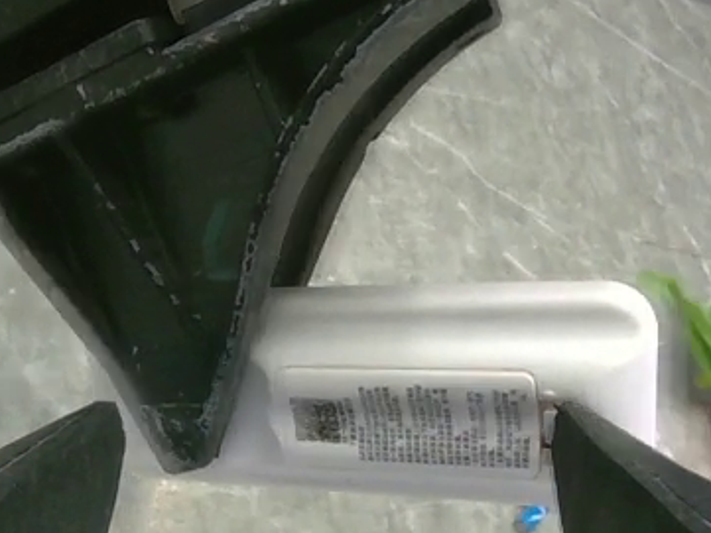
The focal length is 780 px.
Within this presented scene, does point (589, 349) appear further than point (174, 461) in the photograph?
No

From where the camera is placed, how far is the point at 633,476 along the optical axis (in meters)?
0.10

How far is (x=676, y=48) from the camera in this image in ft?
2.26

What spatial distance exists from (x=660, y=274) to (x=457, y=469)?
0.43m

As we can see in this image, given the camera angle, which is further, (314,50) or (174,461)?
(174,461)

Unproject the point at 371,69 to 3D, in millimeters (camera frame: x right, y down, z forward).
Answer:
(3, -34, 137)

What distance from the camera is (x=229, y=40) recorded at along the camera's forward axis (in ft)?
0.43

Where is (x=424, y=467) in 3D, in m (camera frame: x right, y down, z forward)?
(0.014, 0.042, 0.159)

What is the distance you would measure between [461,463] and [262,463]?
1.85 inches

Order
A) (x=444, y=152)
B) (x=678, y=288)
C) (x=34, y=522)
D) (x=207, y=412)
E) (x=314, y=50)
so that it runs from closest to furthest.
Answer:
(x=34, y=522), (x=314, y=50), (x=207, y=412), (x=444, y=152), (x=678, y=288)

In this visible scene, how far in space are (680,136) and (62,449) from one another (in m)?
0.61

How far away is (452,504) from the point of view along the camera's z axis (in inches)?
15.95

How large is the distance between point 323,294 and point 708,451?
0.42m

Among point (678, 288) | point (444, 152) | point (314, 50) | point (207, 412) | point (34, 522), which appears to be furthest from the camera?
point (678, 288)

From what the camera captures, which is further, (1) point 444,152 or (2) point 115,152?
(1) point 444,152

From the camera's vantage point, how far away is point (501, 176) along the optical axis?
529 mm

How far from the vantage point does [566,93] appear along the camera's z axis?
597 millimetres

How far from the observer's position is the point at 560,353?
14.6 centimetres

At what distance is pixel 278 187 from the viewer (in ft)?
0.47

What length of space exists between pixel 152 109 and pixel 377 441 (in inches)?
3.15

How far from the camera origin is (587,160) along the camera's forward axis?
574 millimetres

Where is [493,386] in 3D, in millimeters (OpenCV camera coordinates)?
(27, 23, 149)

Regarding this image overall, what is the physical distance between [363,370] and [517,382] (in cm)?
3.1
